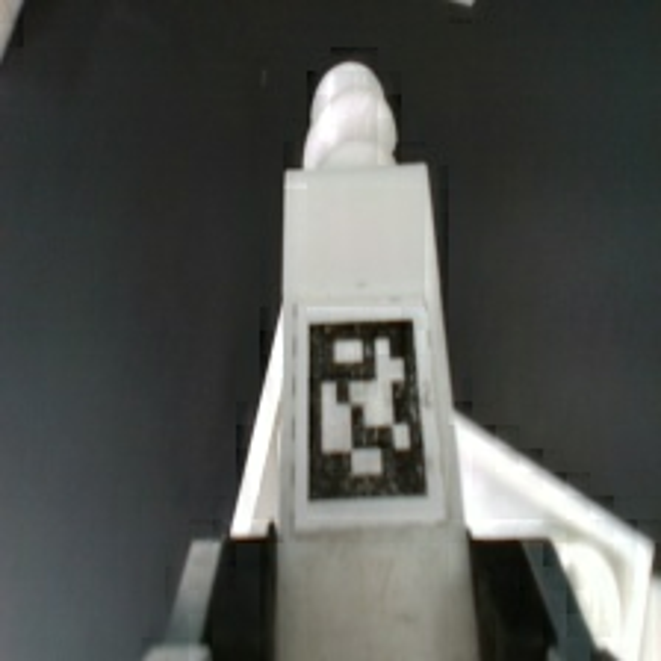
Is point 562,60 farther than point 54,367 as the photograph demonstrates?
Yes

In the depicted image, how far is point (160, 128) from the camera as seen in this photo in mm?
219

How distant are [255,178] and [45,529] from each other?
0.123 meters

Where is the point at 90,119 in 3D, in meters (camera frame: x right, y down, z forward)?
(-0.113, -0.053, 0.216)

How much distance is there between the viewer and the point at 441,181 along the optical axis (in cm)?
23.3

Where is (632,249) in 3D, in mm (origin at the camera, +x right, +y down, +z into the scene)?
(153, -22, 241)

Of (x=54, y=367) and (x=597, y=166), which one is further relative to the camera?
(x=597, y=166)

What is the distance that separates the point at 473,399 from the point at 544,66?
11.0cm

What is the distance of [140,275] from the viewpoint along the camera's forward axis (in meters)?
0.210

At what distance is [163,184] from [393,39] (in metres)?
0.121

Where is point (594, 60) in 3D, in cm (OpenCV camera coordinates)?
(14.0, -8.0, 25.2)

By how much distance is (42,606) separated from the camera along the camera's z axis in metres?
0.191

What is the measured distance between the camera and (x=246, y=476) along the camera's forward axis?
0.639ft

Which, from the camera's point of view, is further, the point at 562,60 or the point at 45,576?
the point at 562,60

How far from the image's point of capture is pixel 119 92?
0.219 metres

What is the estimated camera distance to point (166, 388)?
206mm

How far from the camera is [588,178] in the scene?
0.243 meters

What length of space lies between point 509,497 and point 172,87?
189 millimetres

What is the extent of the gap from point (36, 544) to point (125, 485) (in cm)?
3.7

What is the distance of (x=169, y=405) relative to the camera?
8.08 inches

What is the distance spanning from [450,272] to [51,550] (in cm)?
18.9
